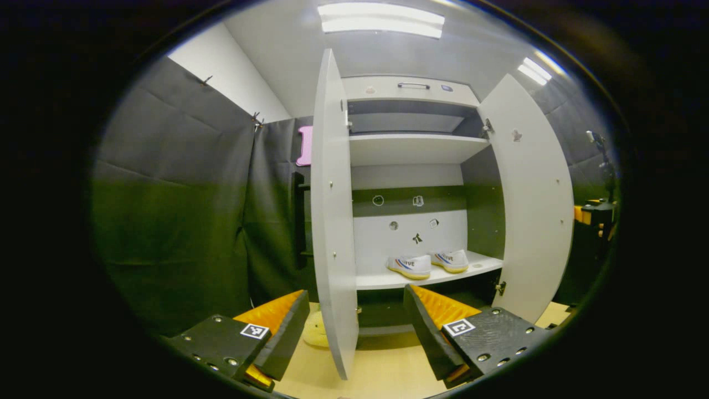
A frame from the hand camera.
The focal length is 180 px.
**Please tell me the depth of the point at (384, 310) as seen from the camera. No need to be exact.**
about 539 mm

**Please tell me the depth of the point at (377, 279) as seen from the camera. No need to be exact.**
about 492 mm

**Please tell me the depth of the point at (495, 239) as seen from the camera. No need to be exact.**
about 478 mm

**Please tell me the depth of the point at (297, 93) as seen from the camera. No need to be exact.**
about 2146 mm

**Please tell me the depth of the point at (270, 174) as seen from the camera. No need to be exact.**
about 1066 mm

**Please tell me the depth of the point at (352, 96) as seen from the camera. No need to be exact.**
about 502 mm

